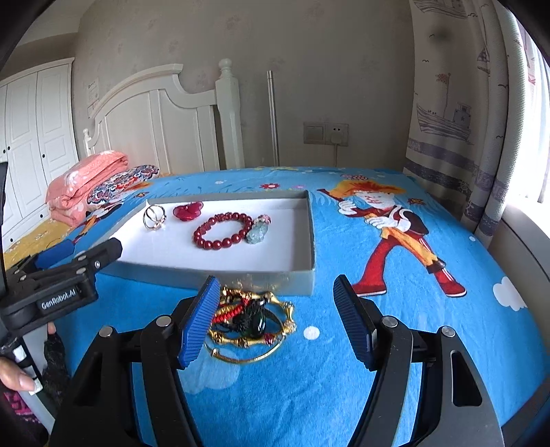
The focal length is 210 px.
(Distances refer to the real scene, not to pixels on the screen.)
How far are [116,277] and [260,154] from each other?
76.6cm

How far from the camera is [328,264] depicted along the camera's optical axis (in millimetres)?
214

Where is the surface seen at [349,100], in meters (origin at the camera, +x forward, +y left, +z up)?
(0.648, -0.269, 0.466)

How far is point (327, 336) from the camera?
5.64 inches

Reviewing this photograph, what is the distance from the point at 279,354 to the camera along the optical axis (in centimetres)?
13.4

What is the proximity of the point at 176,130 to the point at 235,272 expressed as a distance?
97.2cm

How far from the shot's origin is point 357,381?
4.21 inches

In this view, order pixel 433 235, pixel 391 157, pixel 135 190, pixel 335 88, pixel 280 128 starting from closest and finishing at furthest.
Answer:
1. pixel 433 235
2. pixel 135 190
3. pixel 335 88
4. pixel 391 157
5. pixel 280 128

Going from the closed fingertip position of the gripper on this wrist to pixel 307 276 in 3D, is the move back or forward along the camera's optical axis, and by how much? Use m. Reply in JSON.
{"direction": "forward", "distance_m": 0.035}

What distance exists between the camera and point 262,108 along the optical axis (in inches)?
29.85

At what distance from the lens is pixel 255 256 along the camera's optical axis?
23.0 centimetres

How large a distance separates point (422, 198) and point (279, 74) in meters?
0.682

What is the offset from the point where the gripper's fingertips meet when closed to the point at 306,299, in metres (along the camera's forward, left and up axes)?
(0.048, -0.025, -0.027)

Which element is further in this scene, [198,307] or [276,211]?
[276,211]

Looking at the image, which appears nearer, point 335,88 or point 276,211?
point 276,211

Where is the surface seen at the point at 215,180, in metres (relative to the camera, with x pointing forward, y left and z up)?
(0.481, 0.145, 0.111)

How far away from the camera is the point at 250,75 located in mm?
695

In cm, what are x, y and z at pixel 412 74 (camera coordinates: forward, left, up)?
(50.3, -49.9, 56.0)

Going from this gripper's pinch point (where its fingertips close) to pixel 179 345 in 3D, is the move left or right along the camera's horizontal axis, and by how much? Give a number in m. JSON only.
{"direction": "left", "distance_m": 0.037}

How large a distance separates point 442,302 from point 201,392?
0.217m

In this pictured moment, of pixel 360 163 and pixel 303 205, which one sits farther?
pixel 360 163

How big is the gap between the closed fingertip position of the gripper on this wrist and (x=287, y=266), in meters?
0.084

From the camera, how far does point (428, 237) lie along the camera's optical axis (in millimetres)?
237

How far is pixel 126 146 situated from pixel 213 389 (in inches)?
55.68

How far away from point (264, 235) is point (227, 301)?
10.3 cm

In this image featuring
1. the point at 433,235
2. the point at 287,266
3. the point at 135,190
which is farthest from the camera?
the point at 135,190

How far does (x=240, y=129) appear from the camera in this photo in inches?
31.67
